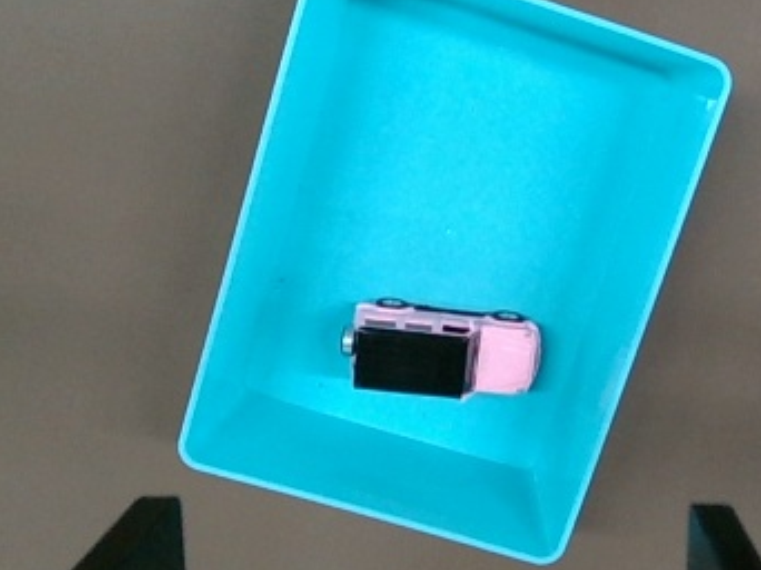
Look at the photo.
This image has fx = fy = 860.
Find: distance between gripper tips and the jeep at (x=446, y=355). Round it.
roughly 39 cm
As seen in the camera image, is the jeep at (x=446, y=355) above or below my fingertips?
above
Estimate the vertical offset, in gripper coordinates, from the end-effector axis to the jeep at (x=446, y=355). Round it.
down 8 cm
